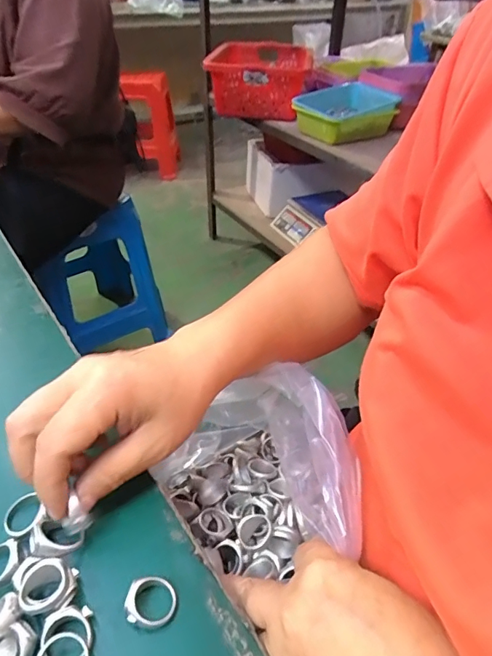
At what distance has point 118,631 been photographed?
217 mm

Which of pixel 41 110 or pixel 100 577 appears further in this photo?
pixel 41 110

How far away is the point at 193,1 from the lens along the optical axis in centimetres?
185.3

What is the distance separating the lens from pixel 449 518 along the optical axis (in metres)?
0.187

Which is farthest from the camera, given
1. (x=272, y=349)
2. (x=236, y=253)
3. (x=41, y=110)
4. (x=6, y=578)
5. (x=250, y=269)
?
(x=236, y=253)

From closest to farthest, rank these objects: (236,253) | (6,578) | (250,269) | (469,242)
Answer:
(469,242), (6,578), (250,269), (236,253)

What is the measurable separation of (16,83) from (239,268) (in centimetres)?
107.1

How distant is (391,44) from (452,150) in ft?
6.917

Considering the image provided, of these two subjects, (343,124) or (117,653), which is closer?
(117,653)

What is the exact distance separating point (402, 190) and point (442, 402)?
123 millimetres

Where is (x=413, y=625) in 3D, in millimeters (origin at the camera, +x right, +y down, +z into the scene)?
(66, 117, 181)

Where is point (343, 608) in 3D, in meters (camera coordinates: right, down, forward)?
(0.040, 0.116, 0.190)

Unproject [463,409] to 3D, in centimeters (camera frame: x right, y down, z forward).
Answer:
(9.8, 3.7, 20.7)

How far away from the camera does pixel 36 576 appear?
0.725ft

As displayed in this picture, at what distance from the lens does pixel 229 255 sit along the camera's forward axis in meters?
1.947

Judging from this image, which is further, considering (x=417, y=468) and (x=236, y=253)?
(x=236, y=253)

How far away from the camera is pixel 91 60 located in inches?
31.26

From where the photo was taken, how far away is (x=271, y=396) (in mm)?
342

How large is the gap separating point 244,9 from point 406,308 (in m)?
2.287

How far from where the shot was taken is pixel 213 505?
12.92 inches

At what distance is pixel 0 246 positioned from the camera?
49.8cm

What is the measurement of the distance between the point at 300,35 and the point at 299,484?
8.009 feet

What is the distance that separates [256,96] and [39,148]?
0.626 meters
